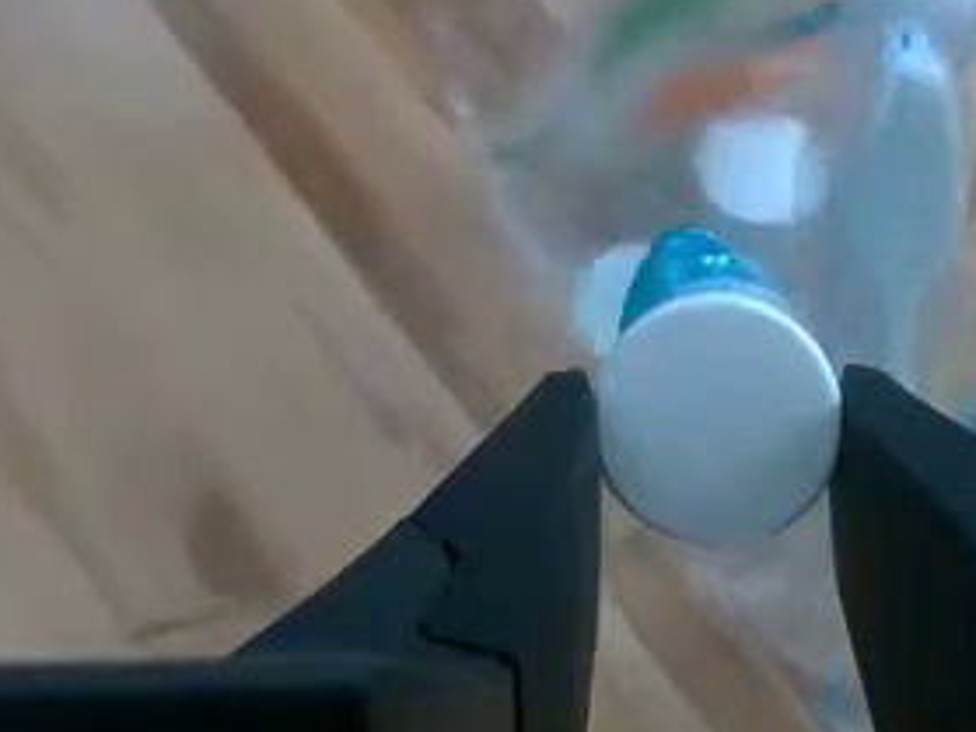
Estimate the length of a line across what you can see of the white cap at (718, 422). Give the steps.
Physical size ≈ 2.2 cm
Endpoints: (718, 292), (718, 544)
Apparent size = 544 - 292 = 252 px
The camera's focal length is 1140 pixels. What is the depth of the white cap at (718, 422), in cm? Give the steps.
Distance from the camera = focal length × physical size / apparent size = 1140 × 2.2 / 252 = 10.0 cm
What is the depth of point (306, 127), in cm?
32.0
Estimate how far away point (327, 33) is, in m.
0.331
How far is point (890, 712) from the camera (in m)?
0.085
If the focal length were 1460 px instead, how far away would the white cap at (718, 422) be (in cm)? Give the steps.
Distance from the camera = focal length × physical size / apparent size = 1460 × 2.2 / 252 = 12.7 cm
